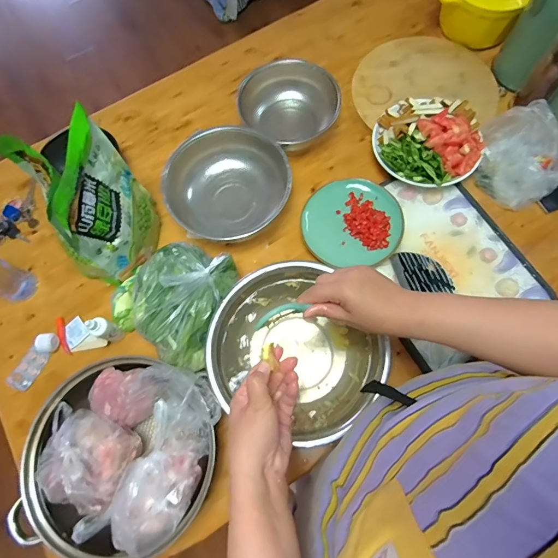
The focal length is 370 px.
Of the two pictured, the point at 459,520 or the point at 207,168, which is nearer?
the point at 459,520

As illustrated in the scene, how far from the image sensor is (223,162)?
79.5cm

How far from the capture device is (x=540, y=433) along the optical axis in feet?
0.795

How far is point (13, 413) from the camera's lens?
0.682m

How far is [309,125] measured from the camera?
849 millimetres

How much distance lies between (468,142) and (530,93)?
8.40 inches

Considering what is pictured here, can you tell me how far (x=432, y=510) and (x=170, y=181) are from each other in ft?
2.165

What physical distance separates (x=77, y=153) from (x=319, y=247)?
1.412 ft

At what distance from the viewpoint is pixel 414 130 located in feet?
2.447

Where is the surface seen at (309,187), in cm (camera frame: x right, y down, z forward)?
(6.7, -19.7, 79.7)

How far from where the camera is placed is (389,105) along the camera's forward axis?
82.0 centimetres

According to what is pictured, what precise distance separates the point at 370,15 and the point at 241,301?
2.593 ft

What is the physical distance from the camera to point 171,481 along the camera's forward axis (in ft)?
1.845

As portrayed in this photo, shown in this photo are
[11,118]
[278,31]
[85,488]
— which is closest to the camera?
[85,488]

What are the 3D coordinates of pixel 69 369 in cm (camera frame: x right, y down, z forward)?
(-39.4, 17.1, 69.5)

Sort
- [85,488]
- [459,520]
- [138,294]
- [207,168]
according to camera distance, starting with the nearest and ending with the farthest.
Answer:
[459,520]
[85,488]
[138,294]
[207,168]

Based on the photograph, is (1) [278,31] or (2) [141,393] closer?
(2) [141,393]

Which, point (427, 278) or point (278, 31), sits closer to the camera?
point (427, 278)

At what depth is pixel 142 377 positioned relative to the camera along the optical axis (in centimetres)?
60.8

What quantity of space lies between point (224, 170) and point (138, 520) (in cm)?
64.2

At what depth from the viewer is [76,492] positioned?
21.12 inches

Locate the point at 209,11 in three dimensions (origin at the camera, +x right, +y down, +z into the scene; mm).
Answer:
(-354, -1371, 1896)

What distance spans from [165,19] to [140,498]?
2141 millimetres
